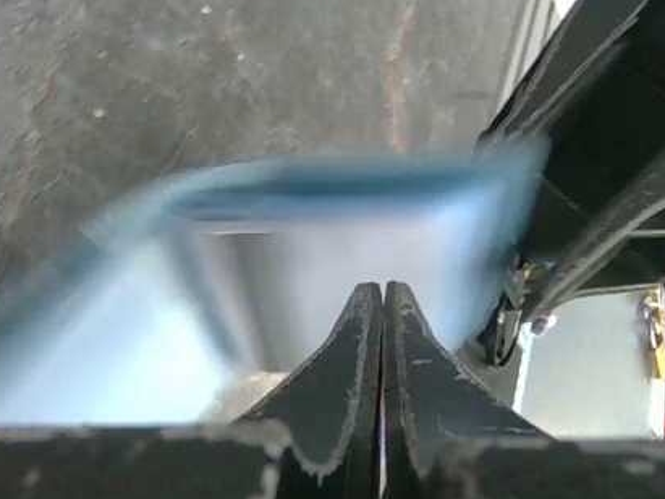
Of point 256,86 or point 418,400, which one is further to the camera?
point 256,86

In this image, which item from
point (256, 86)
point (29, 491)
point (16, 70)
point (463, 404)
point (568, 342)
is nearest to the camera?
point (29, 491)

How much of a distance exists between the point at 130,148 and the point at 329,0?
157mm

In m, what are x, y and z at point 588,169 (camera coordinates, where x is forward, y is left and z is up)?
(0.205, -0.078, 0.024)

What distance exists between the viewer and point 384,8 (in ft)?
1.31

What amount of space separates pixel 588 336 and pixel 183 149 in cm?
51.2

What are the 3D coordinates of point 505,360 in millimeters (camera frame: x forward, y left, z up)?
(470, -118, -75)

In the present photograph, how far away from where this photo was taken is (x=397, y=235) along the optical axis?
175mm

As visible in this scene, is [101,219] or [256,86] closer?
[101,219]

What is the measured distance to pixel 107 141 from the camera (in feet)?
0.77

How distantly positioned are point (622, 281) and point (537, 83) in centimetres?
6.6

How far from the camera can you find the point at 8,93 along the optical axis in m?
0.21

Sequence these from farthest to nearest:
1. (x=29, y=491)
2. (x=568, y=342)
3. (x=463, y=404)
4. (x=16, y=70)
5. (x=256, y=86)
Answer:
1. (x=568, y=342)
2. (x=256, y=86)
3. (x=16, y=70)
4. (x=463, y=404)
5. (x=29, y=491)

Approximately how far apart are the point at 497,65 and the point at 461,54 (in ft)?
0.23

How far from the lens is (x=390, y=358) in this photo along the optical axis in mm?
101

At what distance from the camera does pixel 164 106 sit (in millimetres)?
257

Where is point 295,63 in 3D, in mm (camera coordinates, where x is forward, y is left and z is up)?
(323, 17, 86)

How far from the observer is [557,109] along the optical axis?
0.638ft

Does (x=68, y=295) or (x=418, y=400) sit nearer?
(x=418, y=400)

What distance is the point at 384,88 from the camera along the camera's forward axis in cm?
38.9

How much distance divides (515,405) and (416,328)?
16.08 inches

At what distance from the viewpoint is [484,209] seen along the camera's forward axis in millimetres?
181

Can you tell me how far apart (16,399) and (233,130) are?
0.428ft
